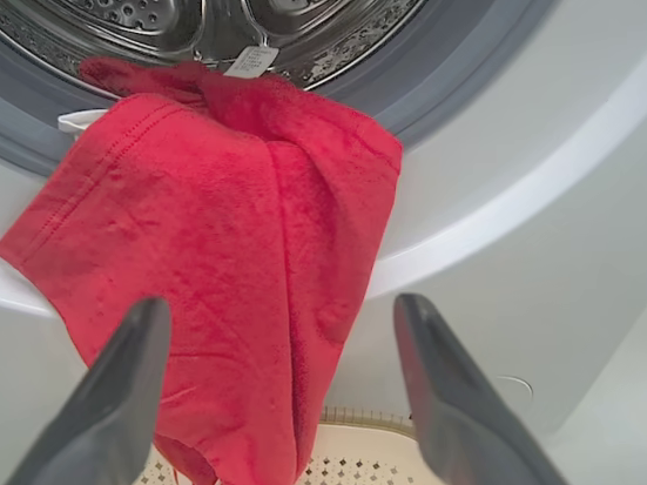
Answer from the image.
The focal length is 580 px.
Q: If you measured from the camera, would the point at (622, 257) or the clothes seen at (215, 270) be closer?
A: clothes seen at (215, 270)
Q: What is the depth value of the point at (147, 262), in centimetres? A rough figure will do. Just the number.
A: 24
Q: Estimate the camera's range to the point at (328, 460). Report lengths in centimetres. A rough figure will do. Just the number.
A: 31
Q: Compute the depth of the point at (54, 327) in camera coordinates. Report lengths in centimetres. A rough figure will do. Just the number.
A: 29
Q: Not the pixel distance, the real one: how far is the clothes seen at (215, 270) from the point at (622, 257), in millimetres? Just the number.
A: 232
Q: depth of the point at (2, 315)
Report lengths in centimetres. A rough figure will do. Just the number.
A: 27
